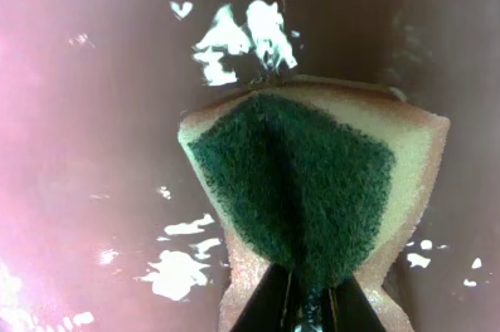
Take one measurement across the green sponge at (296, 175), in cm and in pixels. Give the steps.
Actual size ≈ 3.2 cm
Edges: (246, 242), (337, 122)
Size in pixels = √((337 - 246)² + (242 - 122)²) = 151 px
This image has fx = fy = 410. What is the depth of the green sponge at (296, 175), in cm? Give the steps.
Distance = focal length · actual size / size in pixels = 410 · 3.2 / 151 = 8.7 cm
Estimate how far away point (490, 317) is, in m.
0.118
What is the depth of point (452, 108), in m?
0.097
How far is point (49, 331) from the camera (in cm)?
12.5
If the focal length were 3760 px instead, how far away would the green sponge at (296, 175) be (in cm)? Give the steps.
Distance = focal length · actual size / size in pixels = 3760 · 3.2 / 151 = 79.7 cm
